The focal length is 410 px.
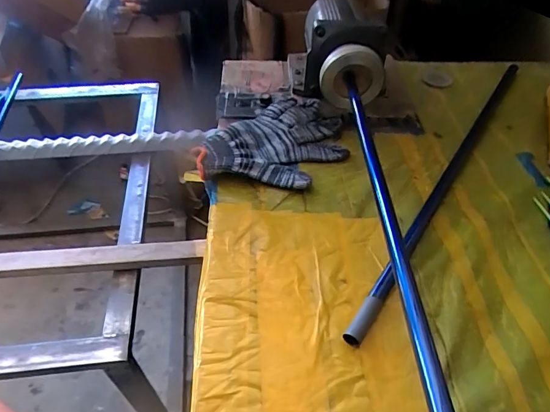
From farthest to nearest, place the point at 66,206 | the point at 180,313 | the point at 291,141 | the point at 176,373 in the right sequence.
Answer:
the point at 66,206, the point at 180,313, the point at 176,373, the point at 291,141

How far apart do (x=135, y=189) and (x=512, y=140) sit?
0.614 m

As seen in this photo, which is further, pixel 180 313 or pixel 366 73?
pixel 180 313

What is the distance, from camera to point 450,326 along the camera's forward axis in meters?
0.347

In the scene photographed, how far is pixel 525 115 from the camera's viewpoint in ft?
1.767

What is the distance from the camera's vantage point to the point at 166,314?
1112 mm

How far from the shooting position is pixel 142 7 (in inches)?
42.76

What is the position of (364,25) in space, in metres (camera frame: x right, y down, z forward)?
(0.103, -0.208, 0.475)

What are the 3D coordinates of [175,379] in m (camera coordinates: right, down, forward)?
(-0.242, 0.420, 0.984)

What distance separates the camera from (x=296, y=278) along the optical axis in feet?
1.223

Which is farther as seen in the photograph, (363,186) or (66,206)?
(66,206)

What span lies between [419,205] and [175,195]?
1.028 metres

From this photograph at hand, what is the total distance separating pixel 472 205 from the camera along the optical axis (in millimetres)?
435

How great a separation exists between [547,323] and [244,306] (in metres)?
0.262

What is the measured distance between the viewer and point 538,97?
1.860 ft

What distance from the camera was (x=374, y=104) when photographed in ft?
1.837

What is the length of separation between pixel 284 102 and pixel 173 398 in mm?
774

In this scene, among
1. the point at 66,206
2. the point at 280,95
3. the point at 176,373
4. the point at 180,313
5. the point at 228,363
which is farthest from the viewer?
the point at 66,206

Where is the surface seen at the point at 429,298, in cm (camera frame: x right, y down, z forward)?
(13.6, 8.2, 36.0)

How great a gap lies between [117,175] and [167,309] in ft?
1.837

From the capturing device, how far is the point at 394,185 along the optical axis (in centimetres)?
45.7

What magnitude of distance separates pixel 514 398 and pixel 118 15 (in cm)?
148.9

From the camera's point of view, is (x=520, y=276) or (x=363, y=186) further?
(x=363, y=186)
